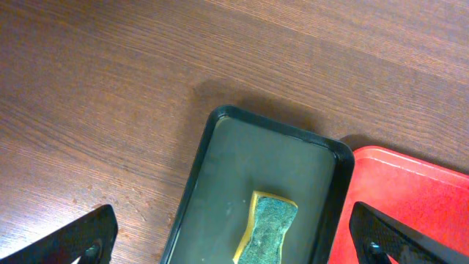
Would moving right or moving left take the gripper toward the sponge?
Right
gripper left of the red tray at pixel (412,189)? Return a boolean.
True
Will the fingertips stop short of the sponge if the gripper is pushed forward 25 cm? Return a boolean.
False
